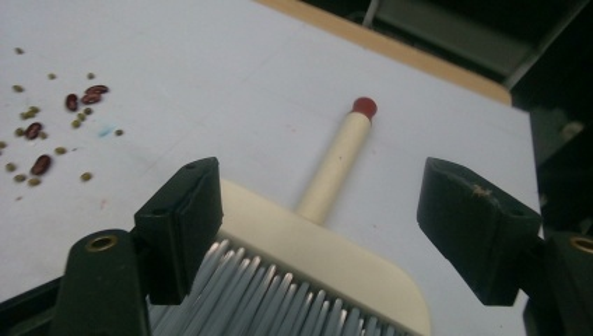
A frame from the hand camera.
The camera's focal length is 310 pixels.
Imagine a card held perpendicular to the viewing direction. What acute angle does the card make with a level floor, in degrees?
39
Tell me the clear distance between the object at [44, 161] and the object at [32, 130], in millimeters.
20
